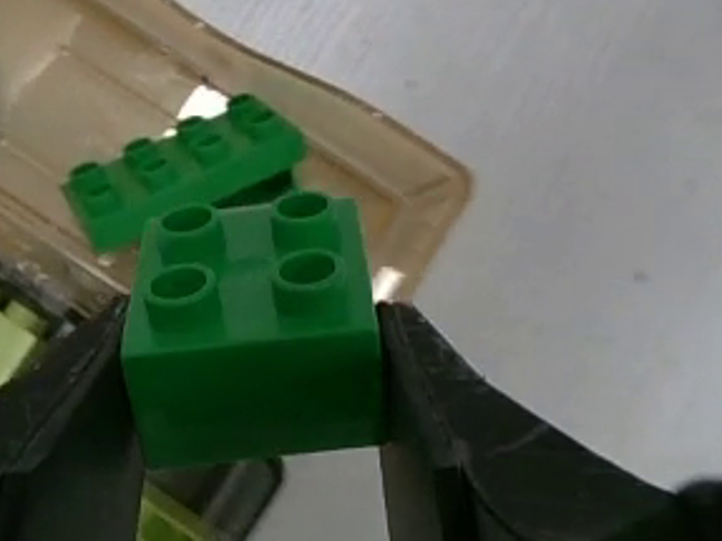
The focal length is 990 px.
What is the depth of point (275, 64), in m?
0.255
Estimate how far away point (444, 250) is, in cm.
29.8
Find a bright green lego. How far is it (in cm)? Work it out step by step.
Position in the image: (250, 323)
Edge pixels: (124, 343), (374, 313)
Span in the image = sqrt((374 - 124)**2 + (343 - 313)**2) = 252 px
True span ~ 3.1 cm
Distance = focal length * true span / span in the image = 990 * 3.1 / 252 = 12.2 cm
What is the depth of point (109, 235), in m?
0.257
